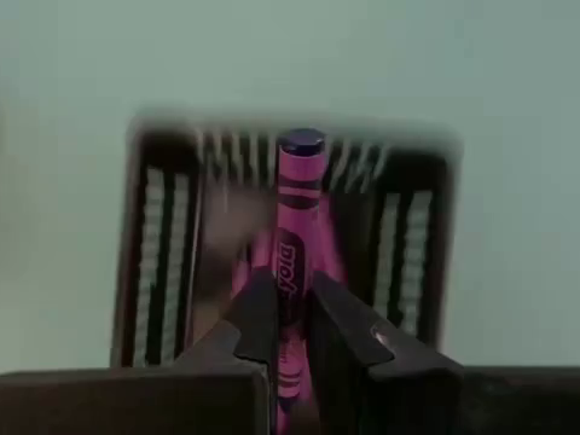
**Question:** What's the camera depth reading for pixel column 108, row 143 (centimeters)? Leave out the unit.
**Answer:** 17.8

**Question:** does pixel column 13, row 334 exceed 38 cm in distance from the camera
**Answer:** No.

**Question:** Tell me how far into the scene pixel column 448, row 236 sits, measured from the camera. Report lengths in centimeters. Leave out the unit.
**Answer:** 18.8

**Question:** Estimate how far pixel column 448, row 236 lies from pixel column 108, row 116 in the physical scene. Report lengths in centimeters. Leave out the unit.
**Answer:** 16.9

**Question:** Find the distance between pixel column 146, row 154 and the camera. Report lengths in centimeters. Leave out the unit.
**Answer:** 13.2

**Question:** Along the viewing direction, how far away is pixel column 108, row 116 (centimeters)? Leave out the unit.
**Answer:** 17.9

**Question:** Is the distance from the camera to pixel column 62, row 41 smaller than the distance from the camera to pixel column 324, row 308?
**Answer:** No.

